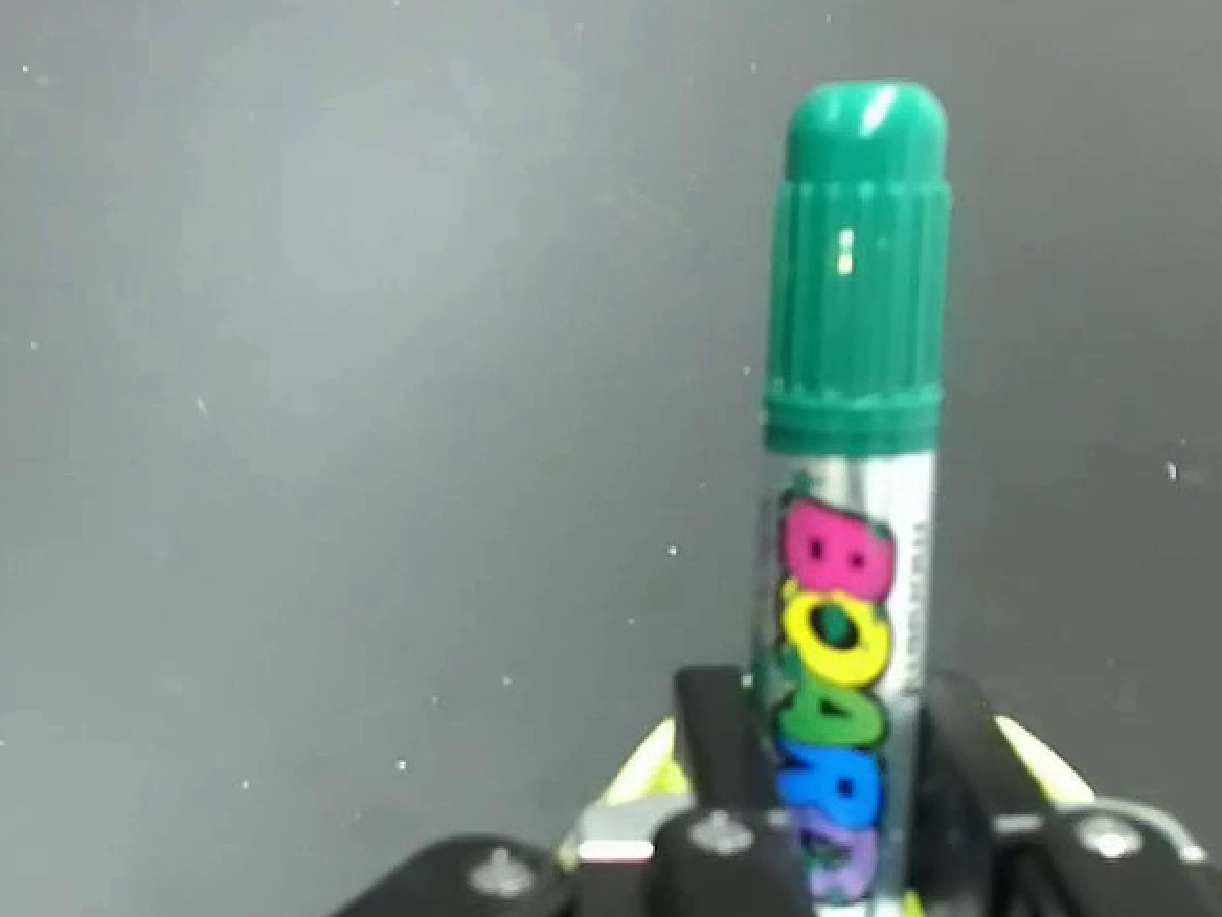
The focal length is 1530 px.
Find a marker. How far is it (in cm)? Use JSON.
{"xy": [861, 218], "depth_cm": 14.6}
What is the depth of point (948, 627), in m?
0.35
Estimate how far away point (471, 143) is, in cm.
38.0
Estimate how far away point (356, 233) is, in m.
0.35
